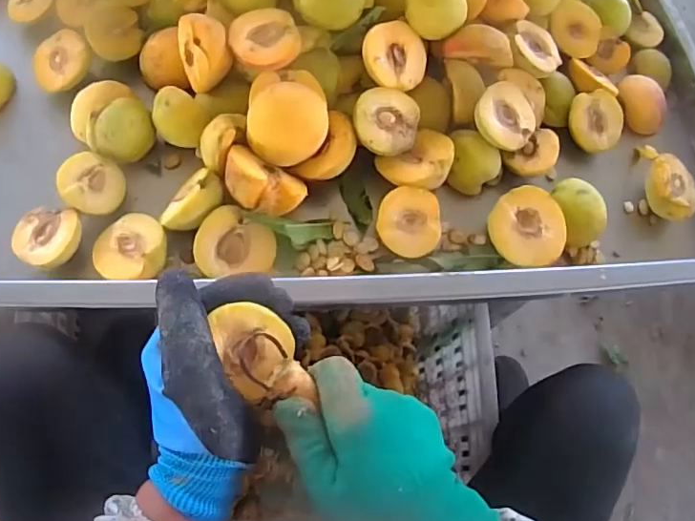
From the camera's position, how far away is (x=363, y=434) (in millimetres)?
313

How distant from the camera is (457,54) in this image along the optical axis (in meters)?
0.519

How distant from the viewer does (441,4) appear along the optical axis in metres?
0.498

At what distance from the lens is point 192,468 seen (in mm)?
303

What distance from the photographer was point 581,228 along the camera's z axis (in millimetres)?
519

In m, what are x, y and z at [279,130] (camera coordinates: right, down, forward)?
(-0.054, -0.106, 0.470)

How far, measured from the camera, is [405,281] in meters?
0.451

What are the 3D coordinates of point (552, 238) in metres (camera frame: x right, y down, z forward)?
(0.183, -0.018, 0.499)

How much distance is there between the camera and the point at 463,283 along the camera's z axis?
0.461m

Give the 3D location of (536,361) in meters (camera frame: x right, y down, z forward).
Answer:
(0.309, 0.161, 0.905)

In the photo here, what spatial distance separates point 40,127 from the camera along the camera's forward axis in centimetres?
51.3

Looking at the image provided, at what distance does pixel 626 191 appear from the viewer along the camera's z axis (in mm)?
575
